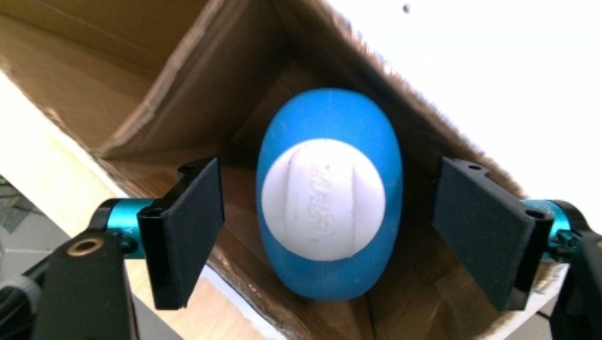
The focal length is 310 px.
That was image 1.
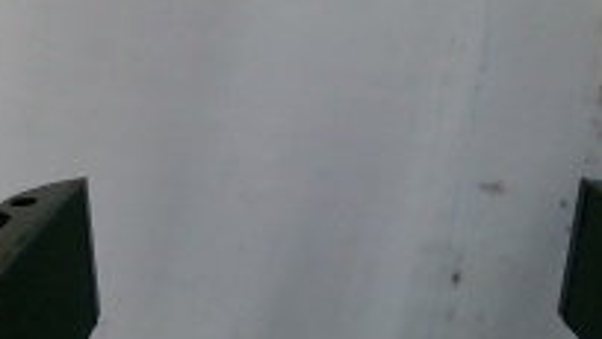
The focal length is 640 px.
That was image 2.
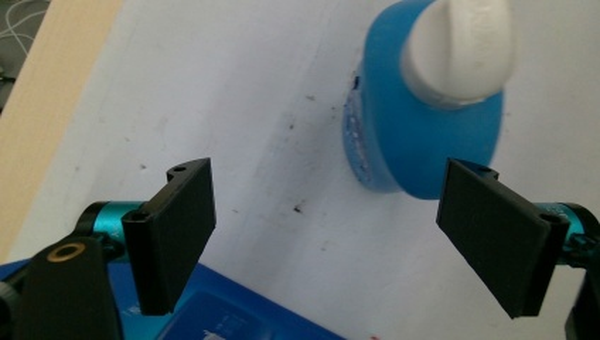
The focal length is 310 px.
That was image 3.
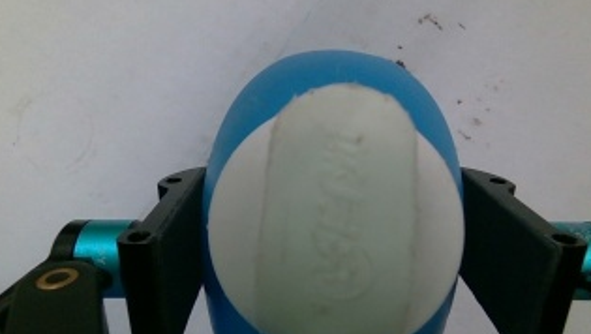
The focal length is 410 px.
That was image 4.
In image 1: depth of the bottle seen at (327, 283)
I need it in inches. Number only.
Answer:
4.5
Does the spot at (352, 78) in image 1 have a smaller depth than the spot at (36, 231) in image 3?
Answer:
yes
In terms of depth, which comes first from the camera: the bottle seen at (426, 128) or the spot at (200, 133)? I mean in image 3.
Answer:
bottle seen at (426, 128)
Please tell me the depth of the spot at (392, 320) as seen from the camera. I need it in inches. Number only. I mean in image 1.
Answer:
6.6
